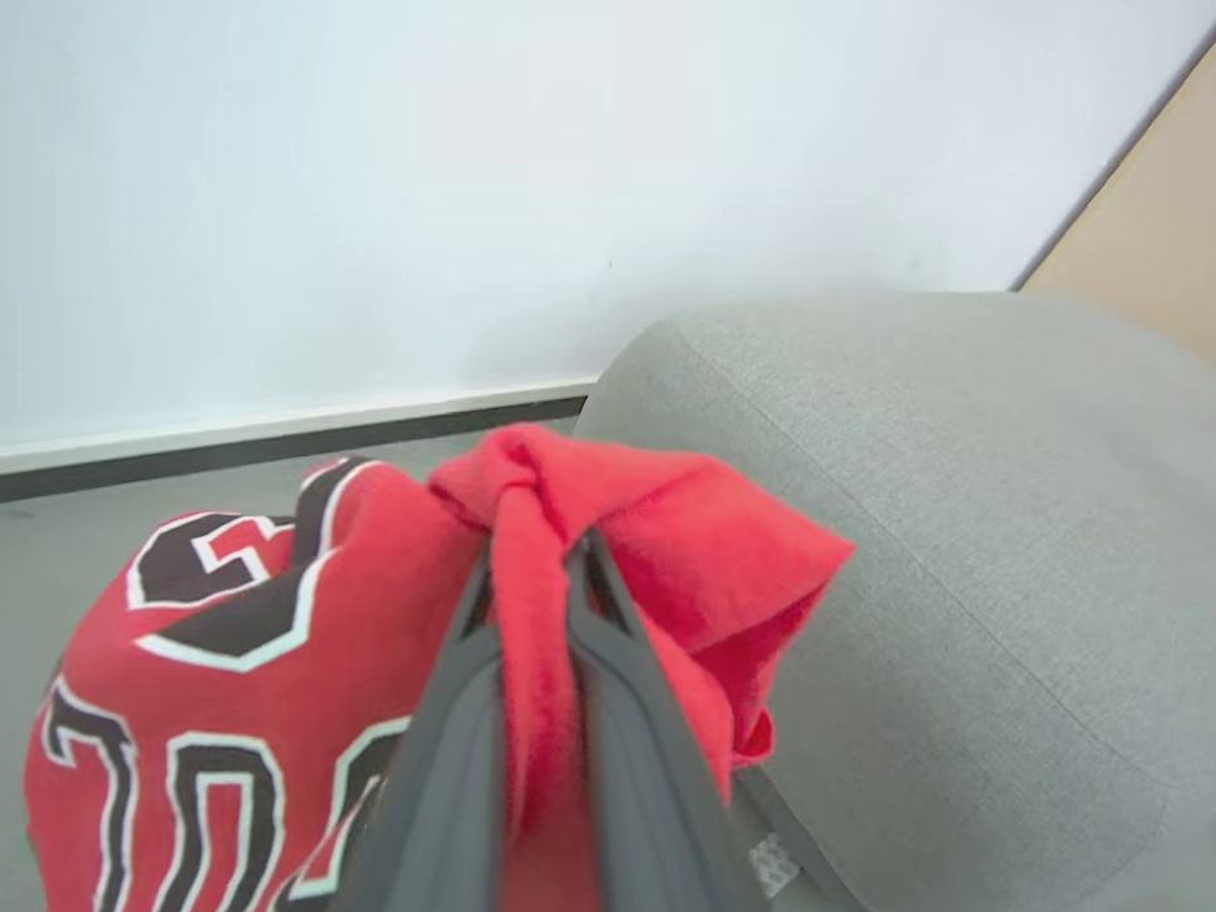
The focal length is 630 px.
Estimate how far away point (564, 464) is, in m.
0.098
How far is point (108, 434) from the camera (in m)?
0.633
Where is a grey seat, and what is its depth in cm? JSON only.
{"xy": [992, 515], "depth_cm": 44.5}
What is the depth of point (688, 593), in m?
0.106
